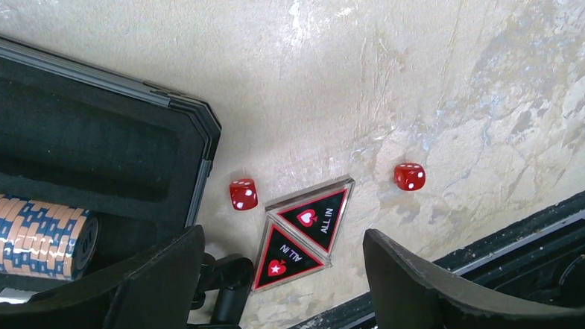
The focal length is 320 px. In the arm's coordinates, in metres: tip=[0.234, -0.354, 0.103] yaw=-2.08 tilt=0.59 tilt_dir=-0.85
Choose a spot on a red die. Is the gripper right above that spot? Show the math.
Red die: pixel (410, 177)
Where the gripper would land: (260, 178)
Error right in the picture: about 0.112 m
Error up in the picture: about -0.001 m
Picture right, in the arm's axes = (cos(yaw), sin(yaw)) = (cos(-2.08), sin(-2.08)) = (-0.487, -0.873)
Picture up, in the arm's axes = (-sin(yaw), cos(yaw)) = (0.873, -0.487)
Move = error right * picture right + error up * picture up = 0.112 * (-0.487, -0.873) + (-0.001) * (0.873, -0.487) = (-0.055, -0.097) m
Goal = tip + move = (0.234, -0.354) + (-0.055, -0.097) = (0.179, -0.451) m
Distance to move = sqrt((-0.055)^2 + (-0.097)^2) = 0.112 m
Lined up (within 0.02 m)? 0.112 >= 0.02, so no
